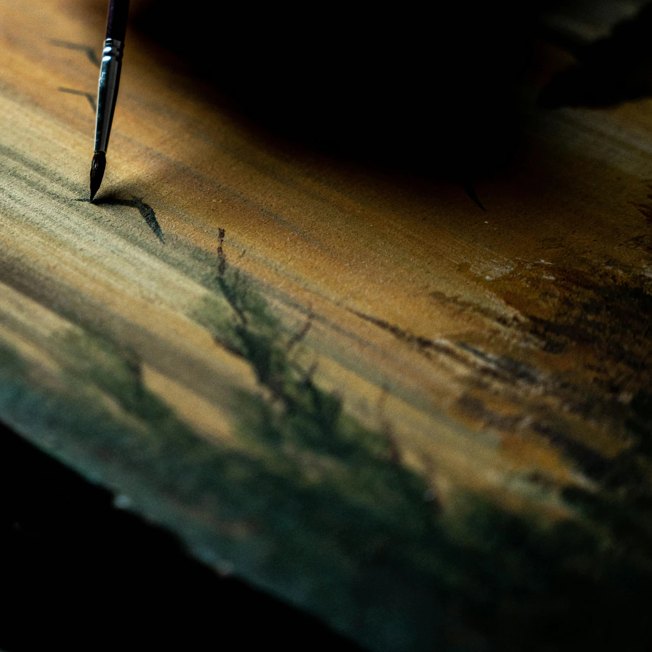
[request] Give your best guess for how wide the metal ferrule of brush is. Answer in centimetres. Just the number.
[reply] 0.5
[request] In the real world, how long is the metal ferrule of brush, in centimetres? Just the number.
[reply] 2.6
[request] Distance, the paintbrush located at (115, 39) to the metal ferrule of brush located at (107, 91), in centimetres? Just the number.
[reply] 1.3
